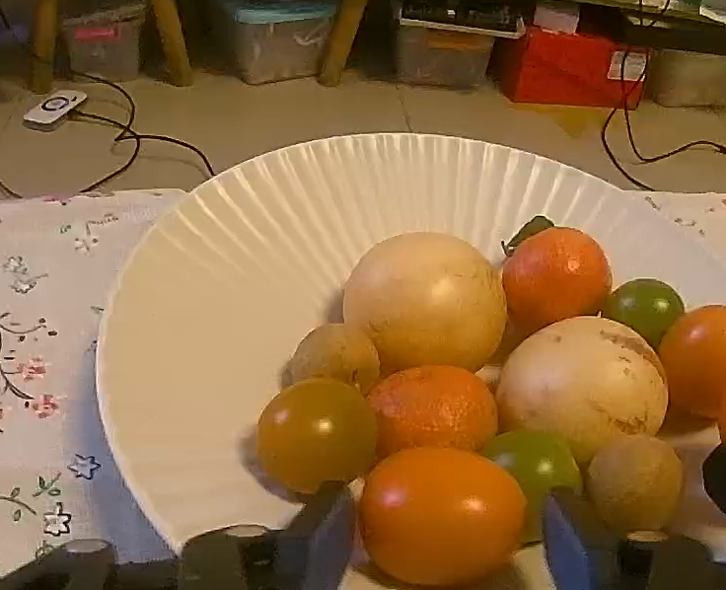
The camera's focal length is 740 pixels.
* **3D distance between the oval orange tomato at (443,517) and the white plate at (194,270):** 11.6 cm
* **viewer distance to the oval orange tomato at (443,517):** 14.3 cm
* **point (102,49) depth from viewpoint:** 100.2 cm
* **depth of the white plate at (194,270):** 22.2 cm
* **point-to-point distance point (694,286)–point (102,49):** 98.4 cm
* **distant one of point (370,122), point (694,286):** Point (370,122)
